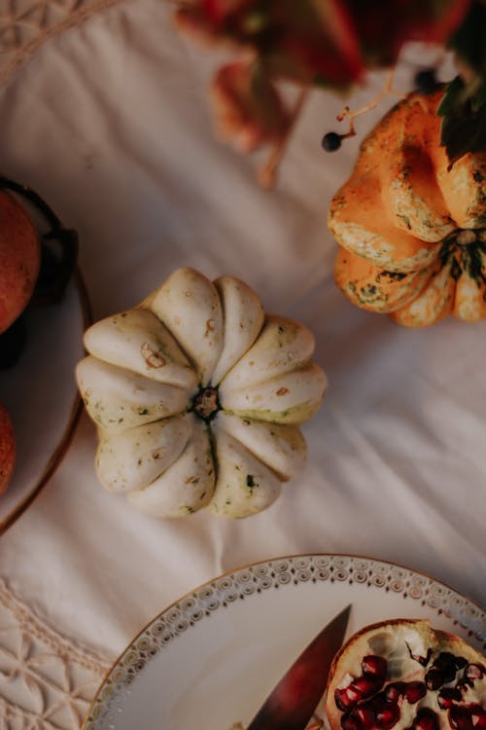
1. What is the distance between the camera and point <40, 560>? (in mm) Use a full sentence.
The distance from the camera to point <40, 560> is 589 mm.
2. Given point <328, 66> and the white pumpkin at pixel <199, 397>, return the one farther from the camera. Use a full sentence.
Between the white pumpkin at pixel <199, 397> and point <328, 66>, the one that lies farther from the camera is the white pumpkin at pixel <199, 397>.
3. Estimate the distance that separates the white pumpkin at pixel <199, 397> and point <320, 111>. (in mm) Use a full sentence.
The Euclidean distance from the white pumpkin at pixel <199, 397> to point <320, 111> measures 185 mm.
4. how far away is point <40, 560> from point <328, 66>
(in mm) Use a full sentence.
The distance from point <328, 66> to point <40, 560> is 382 mm.
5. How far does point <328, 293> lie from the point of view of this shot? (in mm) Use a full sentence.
In camera coordinates, point <328, 293> has a depth of 618 mm.
